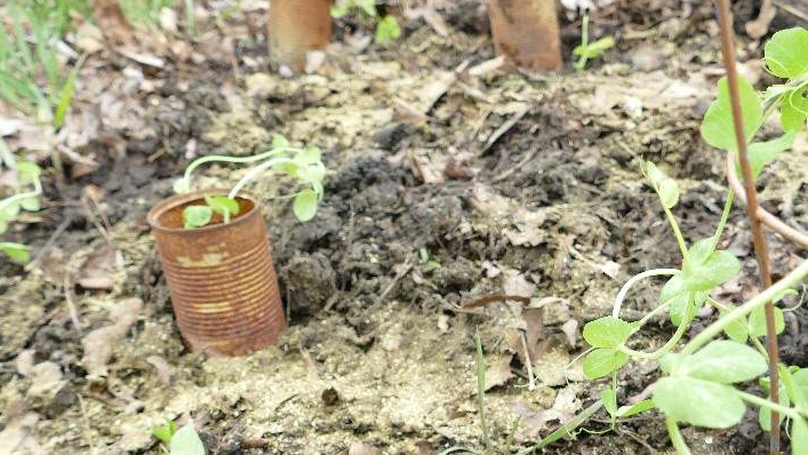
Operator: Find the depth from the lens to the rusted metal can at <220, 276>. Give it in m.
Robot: 0.607m.
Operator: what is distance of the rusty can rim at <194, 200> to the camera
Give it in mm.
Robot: 646mm.
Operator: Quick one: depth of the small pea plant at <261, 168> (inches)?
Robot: 24.6in.
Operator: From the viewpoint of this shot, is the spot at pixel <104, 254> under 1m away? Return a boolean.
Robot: True
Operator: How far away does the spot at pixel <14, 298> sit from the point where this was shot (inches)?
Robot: 28.2in.
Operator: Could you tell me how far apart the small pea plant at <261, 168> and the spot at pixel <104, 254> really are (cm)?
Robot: 19.5cm.
